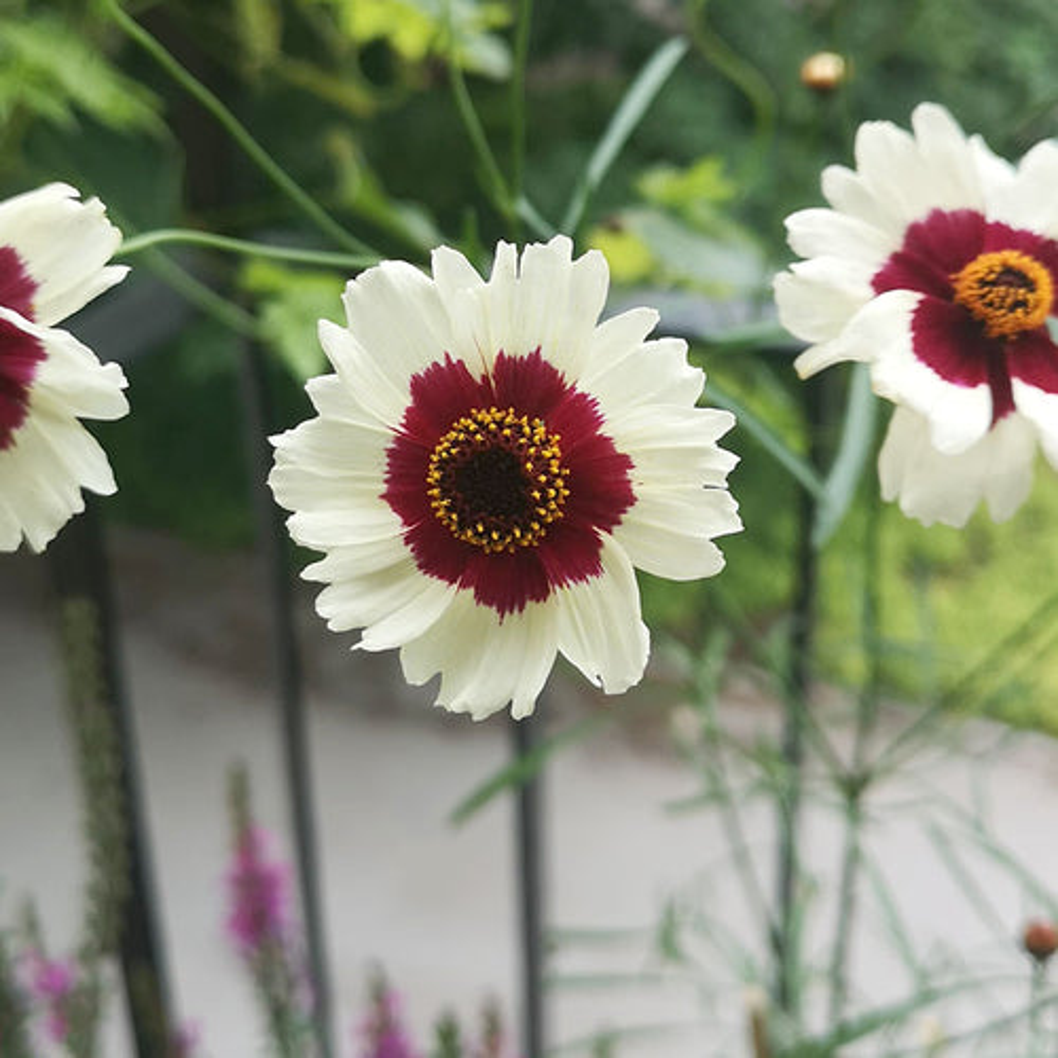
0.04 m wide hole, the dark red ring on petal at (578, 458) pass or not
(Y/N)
Y.
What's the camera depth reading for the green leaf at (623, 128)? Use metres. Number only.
0.286
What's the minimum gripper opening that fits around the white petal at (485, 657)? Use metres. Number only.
0.016
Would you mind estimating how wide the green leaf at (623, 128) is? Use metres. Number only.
0.003
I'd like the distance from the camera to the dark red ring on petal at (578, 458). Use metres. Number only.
0.215
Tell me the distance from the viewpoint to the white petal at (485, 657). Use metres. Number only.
0.218
